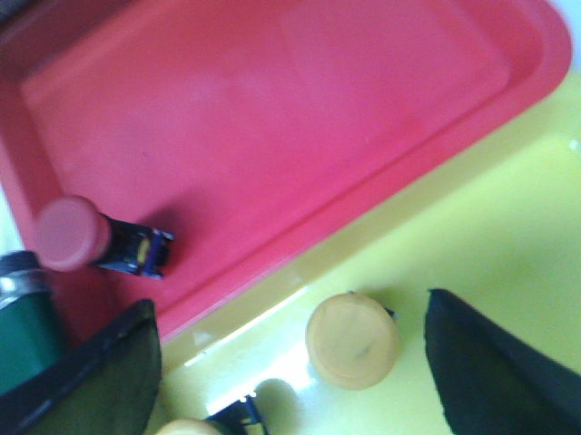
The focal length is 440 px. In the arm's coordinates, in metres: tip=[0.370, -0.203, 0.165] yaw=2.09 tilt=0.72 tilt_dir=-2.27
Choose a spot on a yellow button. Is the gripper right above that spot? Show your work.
Yellow button: pixel (351, 333)
Going straight down, the gripper lands at: (346, 333)
Gap right in the image ≈ 0.002 m
Gap up in the image ≈ 0.000 m
Image right, in the arm's axes = (cos(yaw), sin(yaw)) = (cos(2.09), sin(2.09)) = (-0.496, 0.868)
Image up, in the arm's axes = (-sin(yaw), cos(yaw)) = (-0.868, -0.496)
Move = gap right × image right + gap up × image up = 0.002 × (-0.496, 0.868) + 0.000 × (-0.868, -0.496) = (-0.001, 0.002) m
Goal = tip + move = (0.370, -0.203) + (-0.001, 0.002) = (0.369, -0.201) m
Length of the move = √((-0.001)² + 0.002²) = 0.002 m
Lined up (within 0.02 m)? 0.002 < 0.02, so yes
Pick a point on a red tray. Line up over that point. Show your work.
Red tray: pixel (241, 127)
Going straight down, the gripper lands at: (346, 333)
Gap right in the image ≈ -0.074 m
Gap up in the image ≈ 0.139 m
Image right, in the arm's axes = (cos(yaw), sin(yaw)) = (cos(2.09), sin(2.09)) = (-0.496, 0.868)
Image up, in the arm's axes = (-sin(yaw), cos(yaw)) = (-0.868, -0.496)
Move = gap right × image right + gap up × image up = -0.074 × (-0.496, 0.868) + 0.139 × (-0.868, -0.496) = (-0.084, -0.133) m
Goal = tip + move = (0.370, -0.203) + (-0.084, -0.133) = (0.286, -0.336) m
Length of the move = √((-0.084)² + (-0.133)²) = 0.157 m
Lined up already (within 0.02 m)? 0.157 ≥ 0.02, so no
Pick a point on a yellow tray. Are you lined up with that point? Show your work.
Yellow tray: pixel (487, 228)
Going straight down, the gripper lands at: (346, 333)
Gap right in the image ≈ 0.069 m
Gap up in the image ≈ 0.055 m
Image right, in the arm's axes = (cos(yaw), sin(yaw)) = (cos(2.09), sin(2.09)) = (-0.496, 0.868)
Image up, in the arm's axes = (-sin(yaw), cos(yaw)) = (-0.868, -0.496)
Move = gap right × image right + gap up × image up = 0.069 × (-0.496, 0.868) + 0.055 × (-0.868, -0.496) = (-0.082, 0.033) m
Goal = tip + move = (0.370, -0.203) + (-0.082, 0.033) = (0.288, -0.170) m
Length of the move = √((-0.082)² + 0.033²) = 0.088 m
Lined up (within 0.02 m)? 0.088 ≥ 0.02, so no
